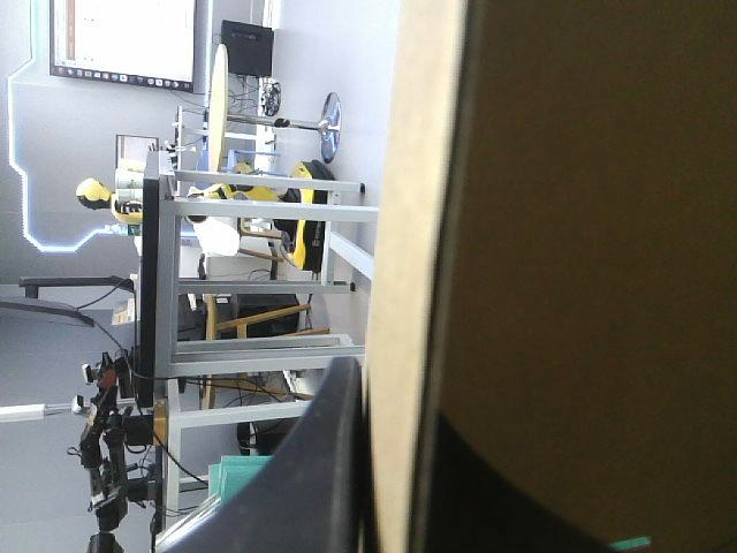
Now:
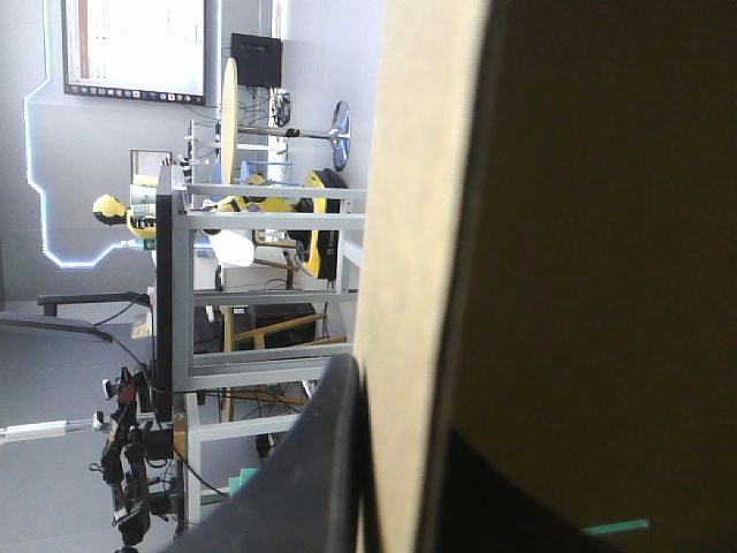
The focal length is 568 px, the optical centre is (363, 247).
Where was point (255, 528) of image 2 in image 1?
on the gripper
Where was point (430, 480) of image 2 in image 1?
on the gripper
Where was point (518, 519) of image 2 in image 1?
on the gripper
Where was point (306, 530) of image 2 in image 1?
on the gripper
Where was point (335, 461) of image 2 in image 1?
on the gripper
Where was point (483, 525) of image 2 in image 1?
on the gripper
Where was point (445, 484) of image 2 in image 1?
on the gripper
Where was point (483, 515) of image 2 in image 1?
on the gripper
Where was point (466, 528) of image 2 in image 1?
on the gripper
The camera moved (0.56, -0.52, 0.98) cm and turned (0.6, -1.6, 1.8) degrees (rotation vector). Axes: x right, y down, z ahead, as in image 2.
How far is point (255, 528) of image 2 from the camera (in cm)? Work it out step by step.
Match in image 1: it moves with the camera, so can't triangulate
Estimated depth ≈ 6.3 cm
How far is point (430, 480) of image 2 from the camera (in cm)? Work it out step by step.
Match in image 1: it moves with the camera, so can't triangulate
Estimated depth ≈ 7.2 cm
